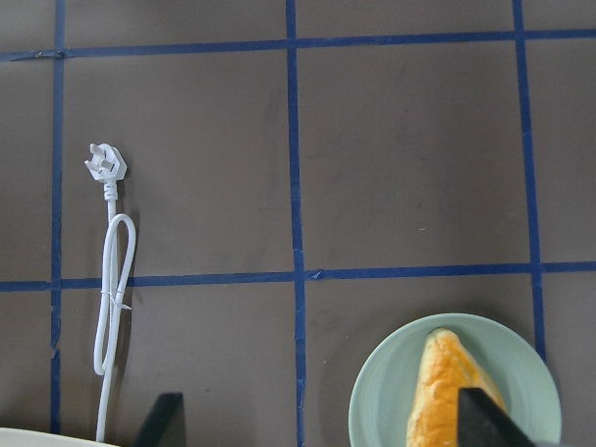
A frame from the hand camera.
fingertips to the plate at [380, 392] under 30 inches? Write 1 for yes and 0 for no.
1
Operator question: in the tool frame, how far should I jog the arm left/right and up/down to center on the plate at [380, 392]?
right 3.2 inches; down 4.7 inches
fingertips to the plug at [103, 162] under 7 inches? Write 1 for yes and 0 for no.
0
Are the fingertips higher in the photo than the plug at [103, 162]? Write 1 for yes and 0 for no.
0
